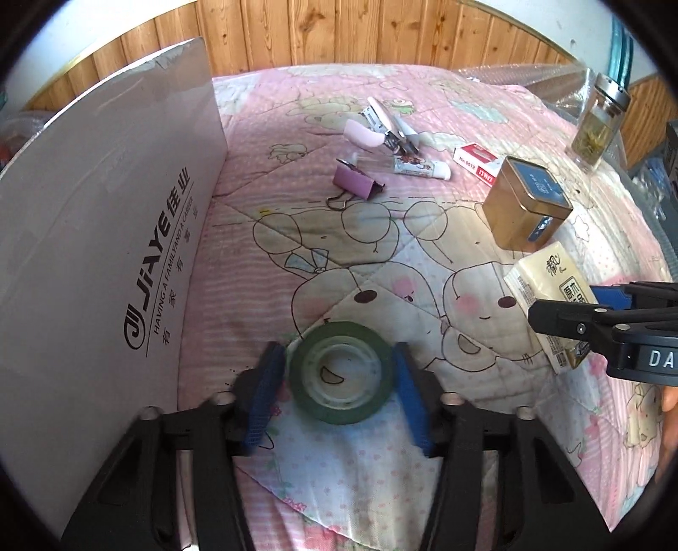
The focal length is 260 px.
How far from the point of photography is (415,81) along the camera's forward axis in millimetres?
355

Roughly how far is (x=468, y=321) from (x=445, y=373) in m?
0.033

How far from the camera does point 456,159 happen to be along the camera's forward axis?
0.207 metres

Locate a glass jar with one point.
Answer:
(600, 123)

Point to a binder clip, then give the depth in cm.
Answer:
[356,182], 17.5 cm

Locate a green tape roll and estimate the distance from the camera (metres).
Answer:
(341, 377), 0.113 metres

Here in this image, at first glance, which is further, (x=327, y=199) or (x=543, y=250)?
(x=327, y=199)

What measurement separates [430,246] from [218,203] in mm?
153

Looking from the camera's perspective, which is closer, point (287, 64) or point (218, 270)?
point (218, 270)

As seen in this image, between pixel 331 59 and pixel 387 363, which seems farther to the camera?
pixel 331 59

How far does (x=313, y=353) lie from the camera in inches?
4.52

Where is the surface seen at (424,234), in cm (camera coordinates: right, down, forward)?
(5.8, -3.0, 16.1)

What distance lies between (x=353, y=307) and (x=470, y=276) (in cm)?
7.5

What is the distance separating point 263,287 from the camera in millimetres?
140

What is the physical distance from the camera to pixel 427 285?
141 mm

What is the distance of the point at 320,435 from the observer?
101 mm

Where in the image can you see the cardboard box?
(106,254)

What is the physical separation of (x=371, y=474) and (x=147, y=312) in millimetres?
120

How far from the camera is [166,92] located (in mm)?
87

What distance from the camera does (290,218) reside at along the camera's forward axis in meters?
0.166

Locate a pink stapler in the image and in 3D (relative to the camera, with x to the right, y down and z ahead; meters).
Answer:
(373, 132), at (0.031, -0.121, 0.187)

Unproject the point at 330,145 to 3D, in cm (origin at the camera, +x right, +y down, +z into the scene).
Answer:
(-0.5, -12.4, 21.6)
